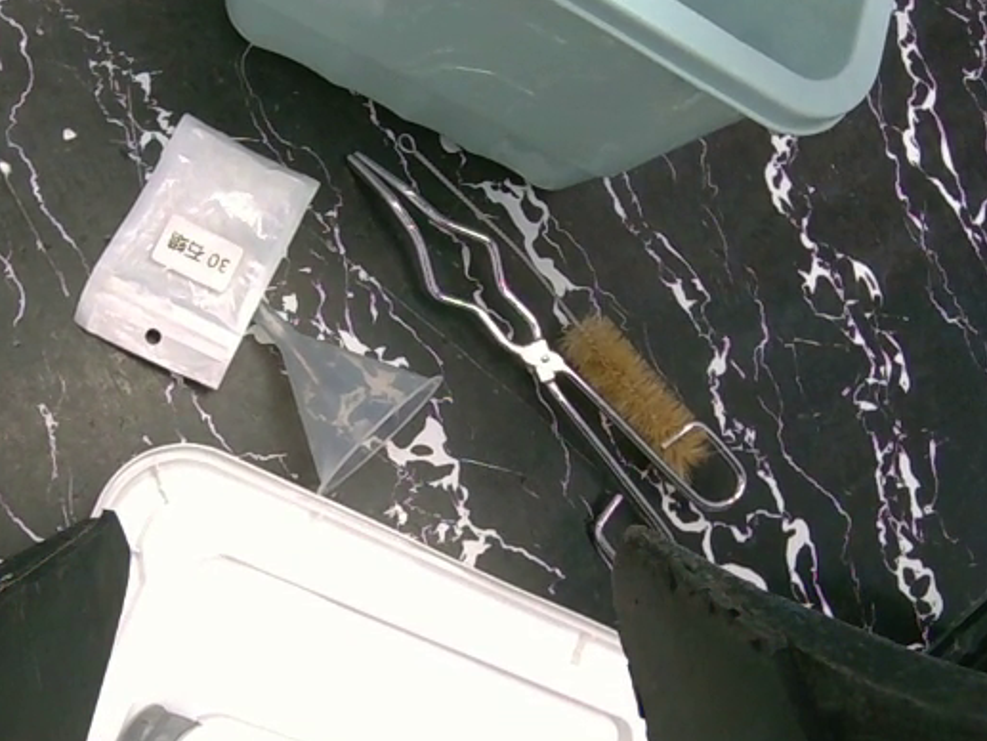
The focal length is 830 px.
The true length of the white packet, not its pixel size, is 9.3 centimeters.
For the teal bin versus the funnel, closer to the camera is the teal bin.
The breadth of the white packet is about 5.8 centimeters.
